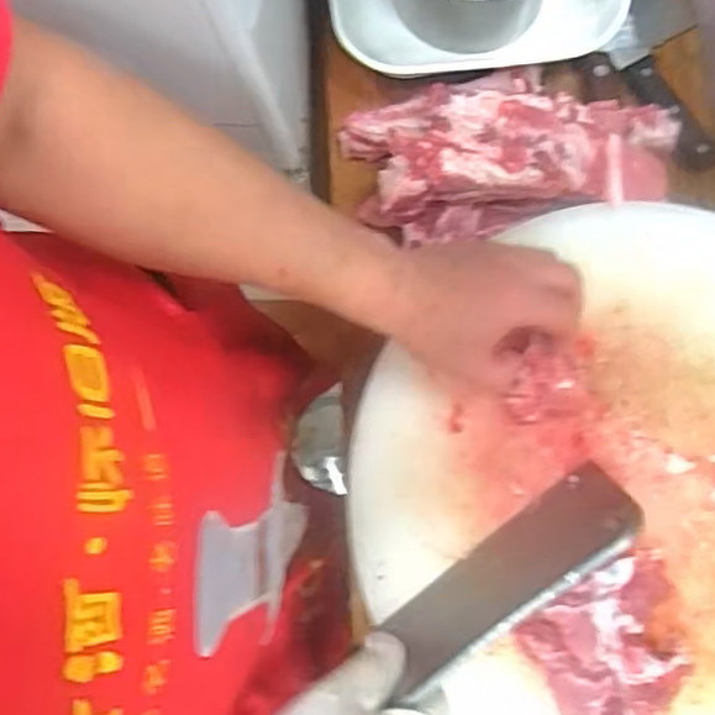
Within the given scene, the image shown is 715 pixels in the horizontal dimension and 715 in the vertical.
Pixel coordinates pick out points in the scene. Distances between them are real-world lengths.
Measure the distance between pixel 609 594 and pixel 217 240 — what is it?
0.33 meters

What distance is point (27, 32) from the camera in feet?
1.13

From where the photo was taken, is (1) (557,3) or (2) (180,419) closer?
(2) (180,419)

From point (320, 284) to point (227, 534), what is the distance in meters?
0.15

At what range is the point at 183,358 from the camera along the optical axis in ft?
1.37

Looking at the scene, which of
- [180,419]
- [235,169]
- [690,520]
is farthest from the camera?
[690,520]

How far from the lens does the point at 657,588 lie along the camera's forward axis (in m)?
0.52

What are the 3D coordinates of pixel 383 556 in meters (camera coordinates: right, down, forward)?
(0.019, 0.134, 0.548)

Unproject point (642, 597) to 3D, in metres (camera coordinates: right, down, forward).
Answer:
(0.182, 0.150, 0.497)

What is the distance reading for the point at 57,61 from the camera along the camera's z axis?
0.35m

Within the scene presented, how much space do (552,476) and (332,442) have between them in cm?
83.2

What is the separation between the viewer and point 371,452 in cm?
54.6

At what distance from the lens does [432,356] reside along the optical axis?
0.49m

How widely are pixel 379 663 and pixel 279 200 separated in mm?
269

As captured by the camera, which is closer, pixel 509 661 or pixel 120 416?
pixel 120 416

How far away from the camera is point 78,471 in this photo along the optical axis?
29.4 cm

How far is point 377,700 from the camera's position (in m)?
0.44

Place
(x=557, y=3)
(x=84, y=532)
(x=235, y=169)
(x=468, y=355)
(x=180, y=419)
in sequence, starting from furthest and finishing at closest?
(x=557, y=3) → (x=468, y=355) → (x=235, y=169) → (x=180, y=419) → (x=84, y=532)

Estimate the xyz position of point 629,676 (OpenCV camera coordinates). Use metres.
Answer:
(0.174, 0.200, 0.505)

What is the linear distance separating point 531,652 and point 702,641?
0.392 feet

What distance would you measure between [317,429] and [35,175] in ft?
3.31

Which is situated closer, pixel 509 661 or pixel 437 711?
pixel 437 711

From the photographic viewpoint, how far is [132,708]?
311 mm
